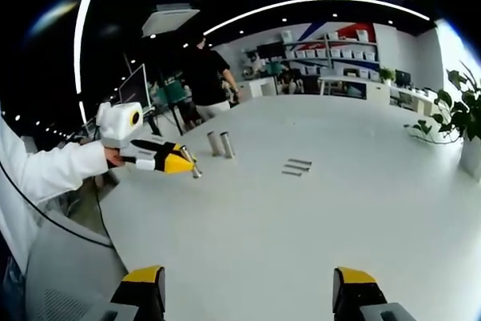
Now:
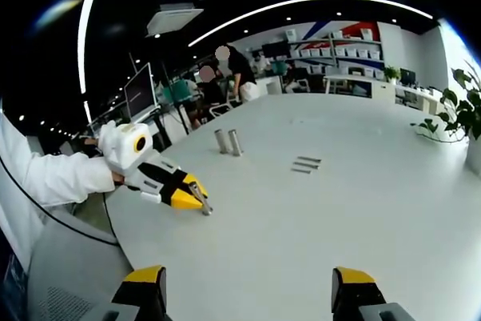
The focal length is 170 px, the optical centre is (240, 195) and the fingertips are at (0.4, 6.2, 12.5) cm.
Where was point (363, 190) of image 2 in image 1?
[355, 192]
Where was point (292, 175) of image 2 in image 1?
[284, 177]
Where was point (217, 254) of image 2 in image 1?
[211, 253]
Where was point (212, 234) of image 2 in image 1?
[207, 233]
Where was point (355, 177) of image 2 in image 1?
[347, 178]
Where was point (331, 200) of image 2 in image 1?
[322, 202]
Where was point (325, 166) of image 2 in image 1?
[317, 167]
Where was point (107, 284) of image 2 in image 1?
[102, 287]
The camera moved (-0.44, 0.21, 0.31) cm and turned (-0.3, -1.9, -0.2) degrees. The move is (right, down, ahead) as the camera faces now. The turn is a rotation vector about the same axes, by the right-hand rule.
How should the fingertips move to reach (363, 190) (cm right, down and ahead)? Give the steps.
In image 1: (355, 192)
Lens distortion: too large to triangulate
Depth by eye: about 21.9 cm
Right of the camera: about 19.7 cm
Down from the camera: about -0.7 cm
Offset = (right, down, depth) - fingertips = (19.7, -0.7, 21.9) - (0.4, 6.2, 12.5) = (19.3, -6.9, 9.4) cm
Between the fingers? no
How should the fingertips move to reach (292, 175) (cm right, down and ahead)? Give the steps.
In image 1: (284, 177)
Lens distortion: small
With the camera's turn undone = (284, 177) rotated by (0.3, 1.9, 0.2) degrees = (290, 176)
Parallax in x = 290 - 292 = -2 px, too small to triangulate
Depth by eye: about 29.5 cm
Right of the camera: about 9.5 cm
Down from the camera: about -3.6 cm
Offset = (right, down, depth) - fingertips = (9.5, -3.6, 29.5) - (0.4, 6.2, 12.5) = (9.1, -9.8, 17.0) cm
Between the fingers? no
